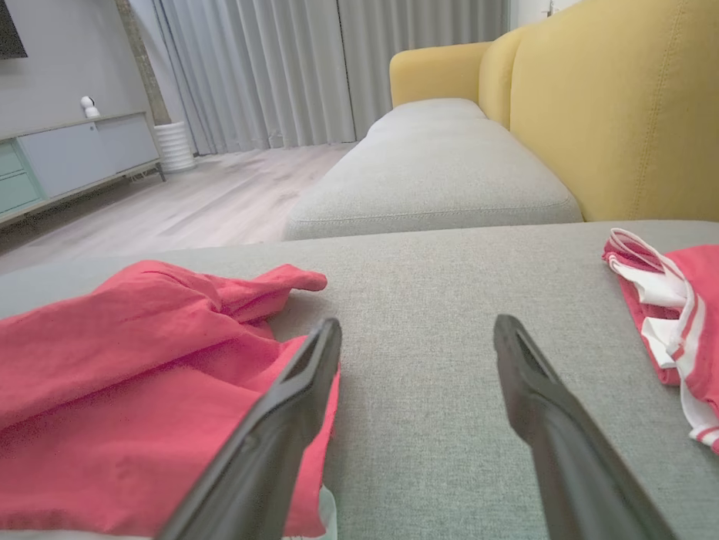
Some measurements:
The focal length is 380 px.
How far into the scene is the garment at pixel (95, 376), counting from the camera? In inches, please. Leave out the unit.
8.0
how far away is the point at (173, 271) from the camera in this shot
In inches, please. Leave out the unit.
9.5
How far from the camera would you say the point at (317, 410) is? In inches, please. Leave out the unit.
3.4
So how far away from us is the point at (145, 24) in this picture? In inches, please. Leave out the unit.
133.4
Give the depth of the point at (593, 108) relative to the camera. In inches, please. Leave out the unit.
25.6
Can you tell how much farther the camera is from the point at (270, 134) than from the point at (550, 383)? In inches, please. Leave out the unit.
153.4
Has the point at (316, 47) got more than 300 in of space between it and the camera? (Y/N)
N
